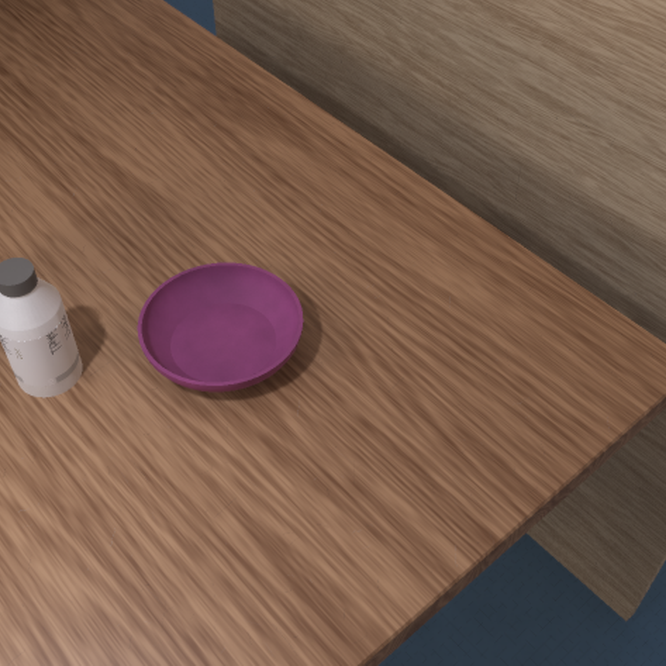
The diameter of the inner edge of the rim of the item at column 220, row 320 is 0.133 m.
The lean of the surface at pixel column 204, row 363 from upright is 90 degrees.
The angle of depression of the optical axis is 49 degrees.
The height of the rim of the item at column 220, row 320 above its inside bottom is 0.028 m.
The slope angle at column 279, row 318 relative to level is 37 degrees.
